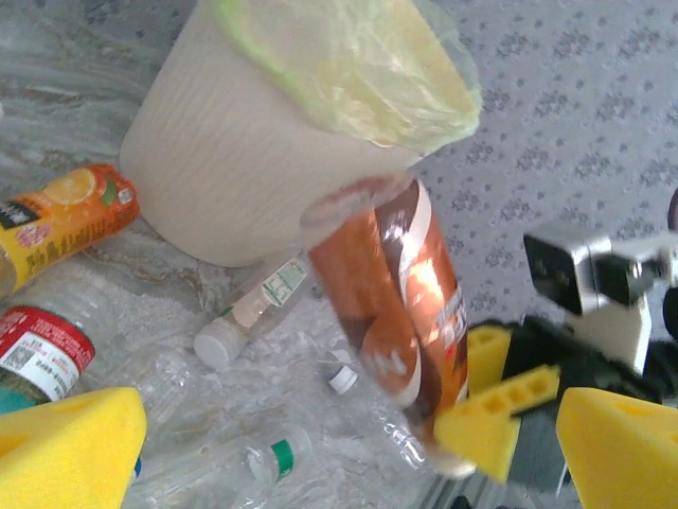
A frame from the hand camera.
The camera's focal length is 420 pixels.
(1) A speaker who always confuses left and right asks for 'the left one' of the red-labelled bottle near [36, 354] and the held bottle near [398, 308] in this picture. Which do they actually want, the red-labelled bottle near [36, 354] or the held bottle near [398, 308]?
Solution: the held bottle
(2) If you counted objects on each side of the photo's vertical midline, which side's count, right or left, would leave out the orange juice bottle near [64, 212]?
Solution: right
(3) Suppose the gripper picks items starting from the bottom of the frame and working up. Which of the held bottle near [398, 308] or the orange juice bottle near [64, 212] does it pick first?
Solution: the held bottle
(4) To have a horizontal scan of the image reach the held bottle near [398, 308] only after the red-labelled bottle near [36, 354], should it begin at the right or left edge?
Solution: left
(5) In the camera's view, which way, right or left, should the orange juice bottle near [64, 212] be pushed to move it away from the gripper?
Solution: left
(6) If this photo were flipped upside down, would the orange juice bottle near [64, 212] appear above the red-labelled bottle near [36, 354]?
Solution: no
